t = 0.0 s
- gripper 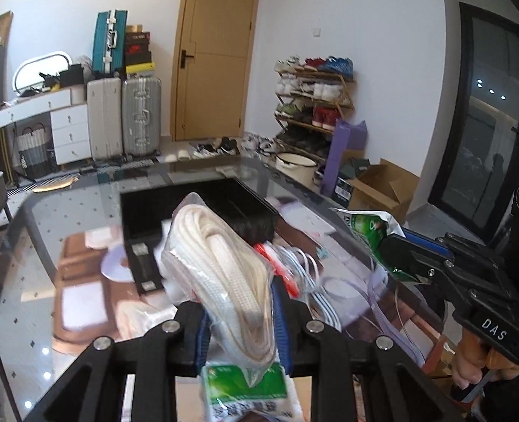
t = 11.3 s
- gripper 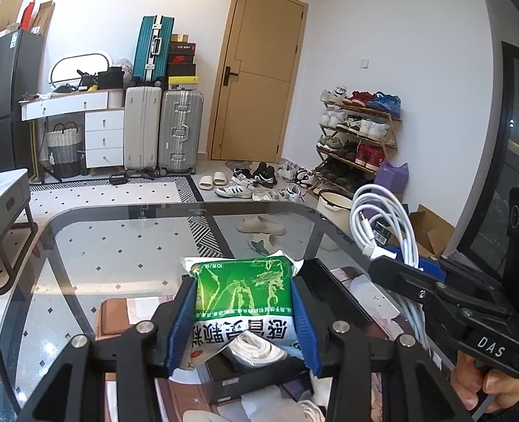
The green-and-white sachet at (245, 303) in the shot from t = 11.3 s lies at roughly 0.11 m from the camera.
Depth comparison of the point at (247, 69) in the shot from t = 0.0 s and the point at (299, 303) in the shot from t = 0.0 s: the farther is the point at (247, 69) in the shot from t = 0.0 s.
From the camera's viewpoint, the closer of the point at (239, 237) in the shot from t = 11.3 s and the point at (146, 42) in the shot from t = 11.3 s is the point at (239, 237) in the shot from t = 11.3 s.
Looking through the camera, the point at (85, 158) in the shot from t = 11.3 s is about 1.55 m away.
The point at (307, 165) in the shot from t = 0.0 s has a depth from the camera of 1.24 m.
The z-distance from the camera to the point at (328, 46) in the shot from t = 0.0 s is 1.57 m.
